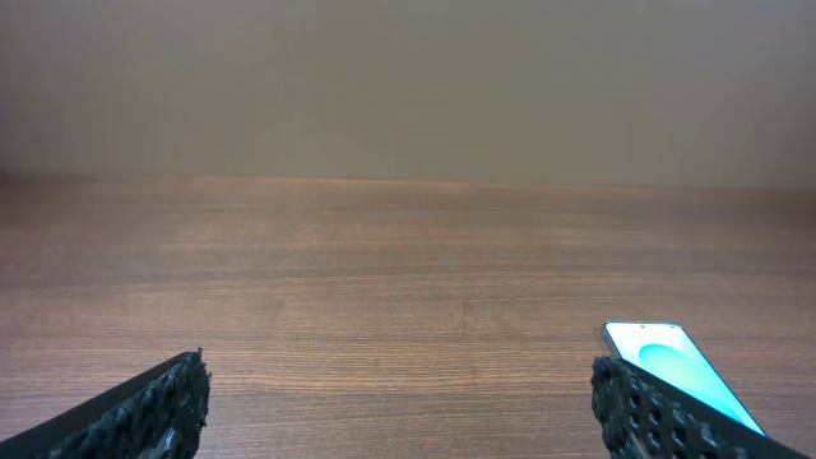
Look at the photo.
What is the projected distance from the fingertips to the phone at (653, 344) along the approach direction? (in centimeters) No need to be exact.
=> 20 cm.
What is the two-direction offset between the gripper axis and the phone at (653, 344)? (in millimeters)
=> Right: 205 mm, down: 164 mm.
